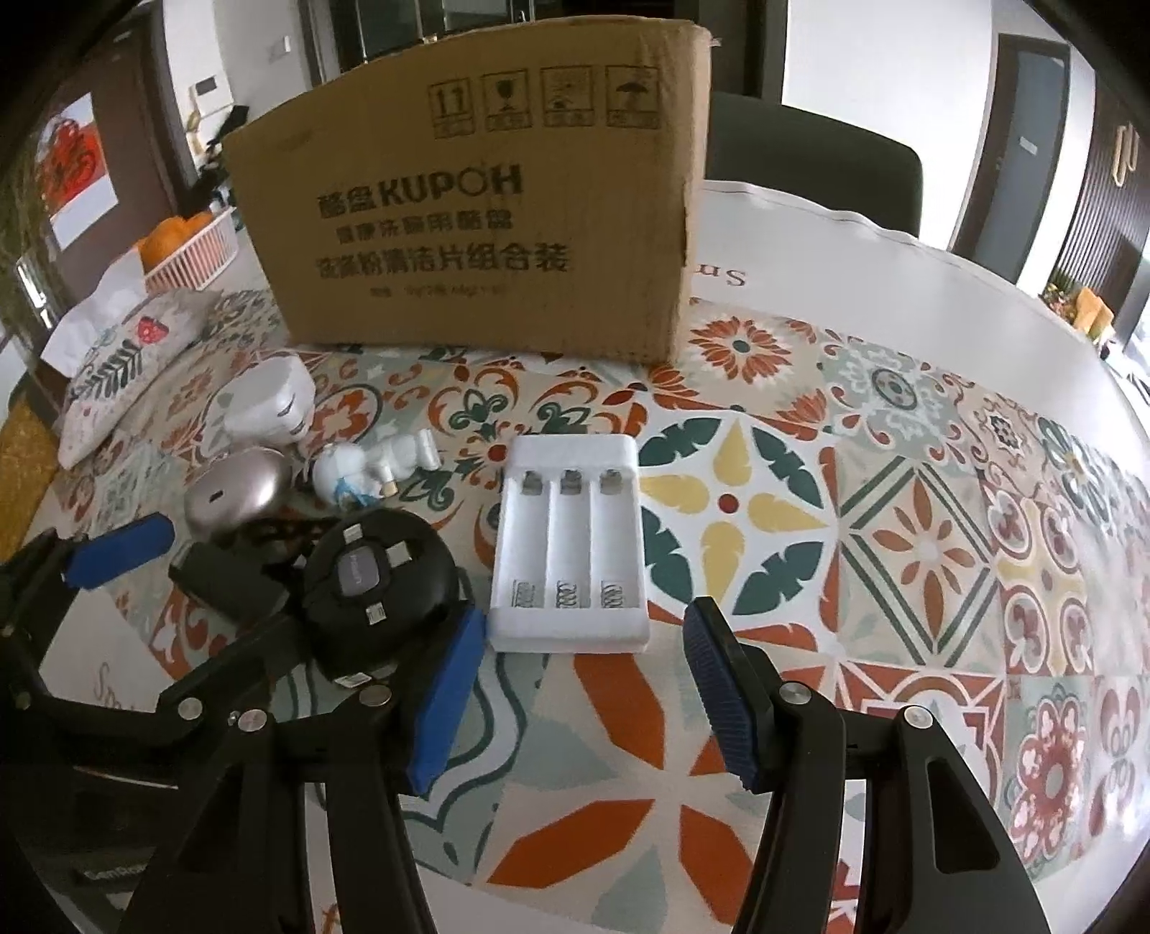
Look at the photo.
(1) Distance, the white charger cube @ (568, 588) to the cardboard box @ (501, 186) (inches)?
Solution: 5.7
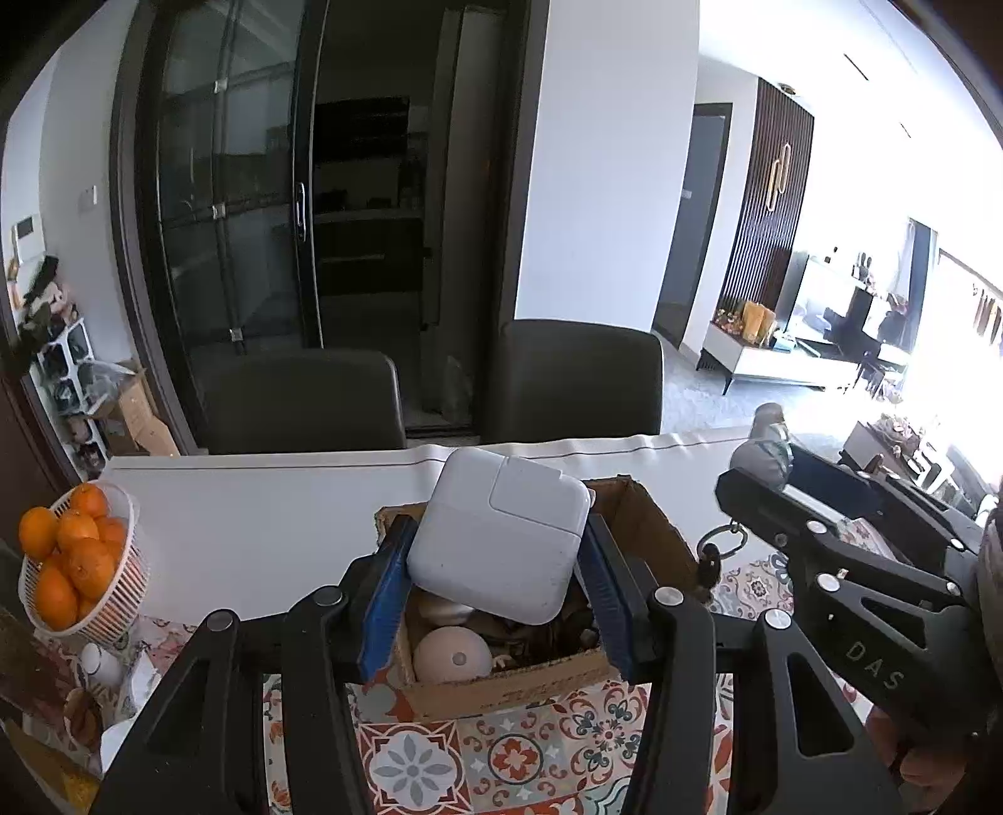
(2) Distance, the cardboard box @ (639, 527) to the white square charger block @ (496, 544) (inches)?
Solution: 11.3
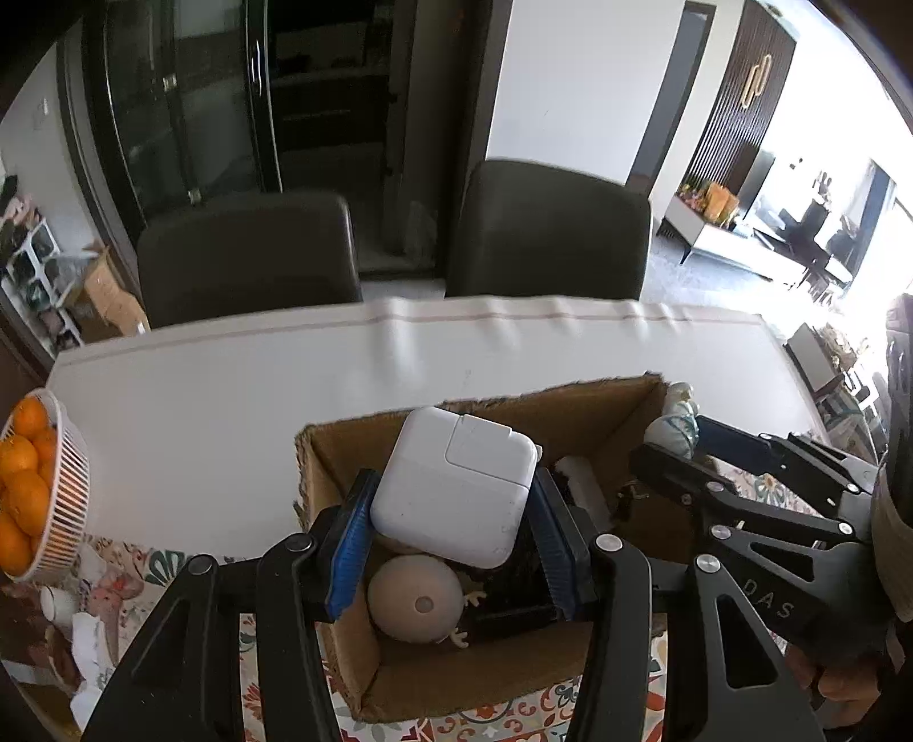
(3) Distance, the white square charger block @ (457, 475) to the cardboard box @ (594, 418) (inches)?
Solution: 6.6
